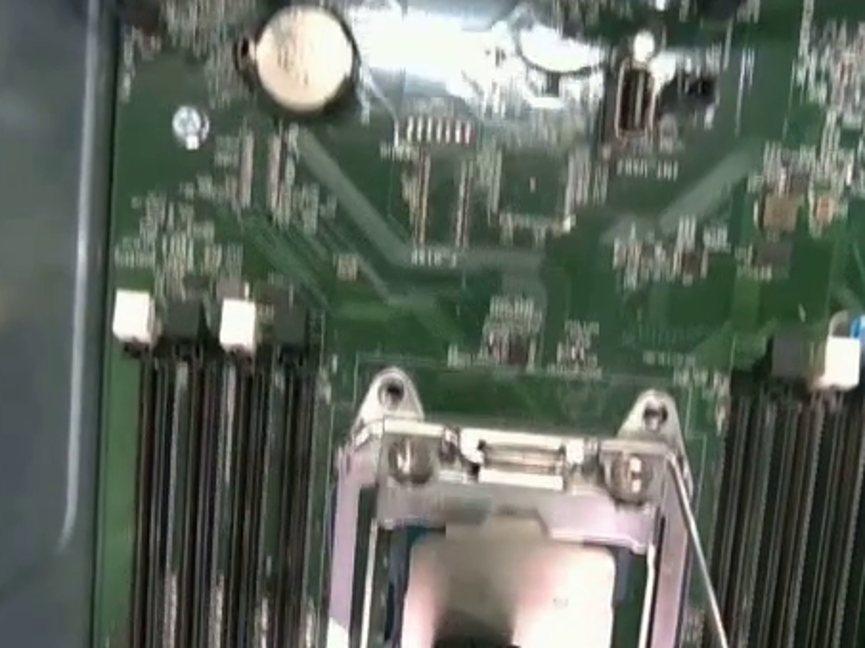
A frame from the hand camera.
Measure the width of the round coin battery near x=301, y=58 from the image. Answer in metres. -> 0.022 metres
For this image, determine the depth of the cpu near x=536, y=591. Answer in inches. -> 6.3 inches
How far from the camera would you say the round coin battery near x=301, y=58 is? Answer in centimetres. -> 15.3 centimetres
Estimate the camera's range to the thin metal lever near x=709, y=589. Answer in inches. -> 6.5 inches
